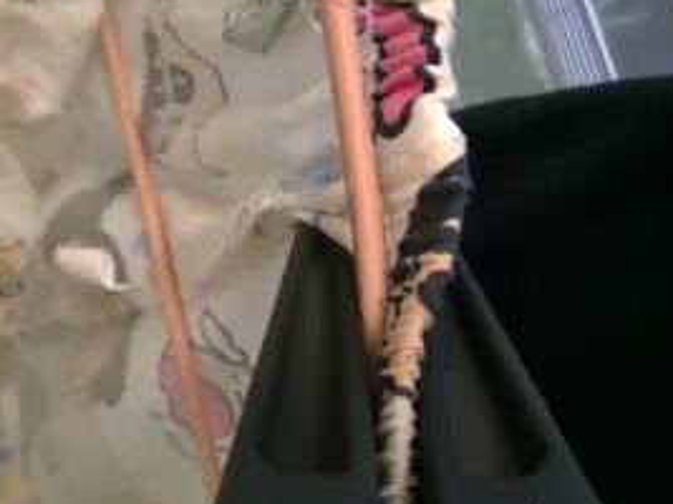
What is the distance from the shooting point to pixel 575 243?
0.462 metres

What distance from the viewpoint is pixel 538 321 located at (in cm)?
49.6

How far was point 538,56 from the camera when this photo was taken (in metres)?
1.445

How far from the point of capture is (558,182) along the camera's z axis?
1.476ft

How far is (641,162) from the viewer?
16.90 inches

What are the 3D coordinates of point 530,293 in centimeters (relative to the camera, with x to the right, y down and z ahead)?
(11.4, 2.5, 48.8)

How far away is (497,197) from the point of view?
1.532 feet

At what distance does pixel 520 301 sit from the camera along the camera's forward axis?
0.492 m

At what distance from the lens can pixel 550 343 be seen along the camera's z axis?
50.2 cm

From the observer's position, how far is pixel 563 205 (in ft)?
1.489
